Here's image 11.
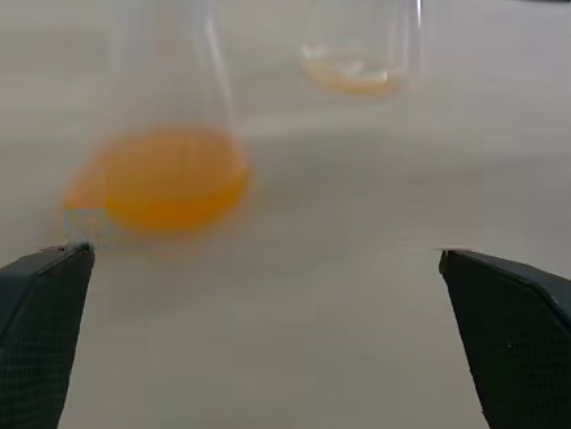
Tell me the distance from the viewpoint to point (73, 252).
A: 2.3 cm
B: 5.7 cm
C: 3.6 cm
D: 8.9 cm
D
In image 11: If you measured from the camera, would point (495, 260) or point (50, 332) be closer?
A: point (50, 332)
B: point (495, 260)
A
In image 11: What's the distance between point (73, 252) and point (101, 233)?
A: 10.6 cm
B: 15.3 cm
B
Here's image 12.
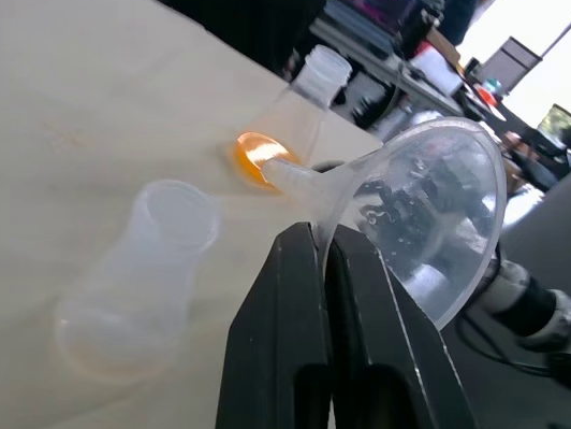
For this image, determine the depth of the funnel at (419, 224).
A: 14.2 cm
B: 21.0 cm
A
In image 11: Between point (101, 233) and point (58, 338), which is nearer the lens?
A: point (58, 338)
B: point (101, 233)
A
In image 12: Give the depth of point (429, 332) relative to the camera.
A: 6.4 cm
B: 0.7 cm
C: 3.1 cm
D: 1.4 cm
A
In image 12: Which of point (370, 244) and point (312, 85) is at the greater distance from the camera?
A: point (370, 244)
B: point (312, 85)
B
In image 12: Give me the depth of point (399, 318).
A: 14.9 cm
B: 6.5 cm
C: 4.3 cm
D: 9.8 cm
B
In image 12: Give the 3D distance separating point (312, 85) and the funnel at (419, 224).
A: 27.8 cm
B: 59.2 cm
A
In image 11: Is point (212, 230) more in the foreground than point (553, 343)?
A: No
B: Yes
A
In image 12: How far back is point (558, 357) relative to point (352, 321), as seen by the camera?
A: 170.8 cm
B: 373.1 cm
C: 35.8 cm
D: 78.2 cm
C
